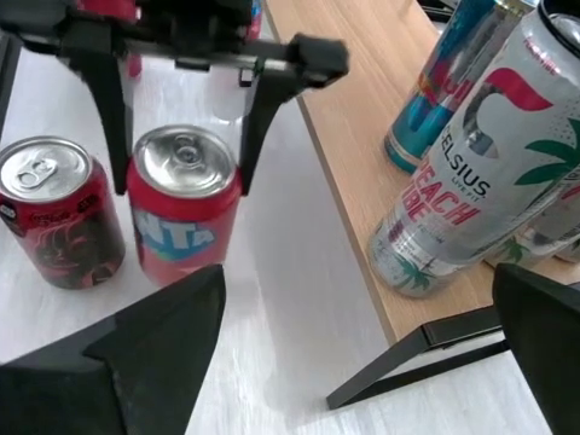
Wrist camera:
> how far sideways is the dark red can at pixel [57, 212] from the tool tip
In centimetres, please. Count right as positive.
-17.8
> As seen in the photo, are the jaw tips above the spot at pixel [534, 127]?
no
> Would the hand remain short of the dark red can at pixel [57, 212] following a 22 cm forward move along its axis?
no
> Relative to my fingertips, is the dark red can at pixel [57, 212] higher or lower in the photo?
higher
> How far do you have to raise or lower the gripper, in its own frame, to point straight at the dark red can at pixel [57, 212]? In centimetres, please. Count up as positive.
-2.8
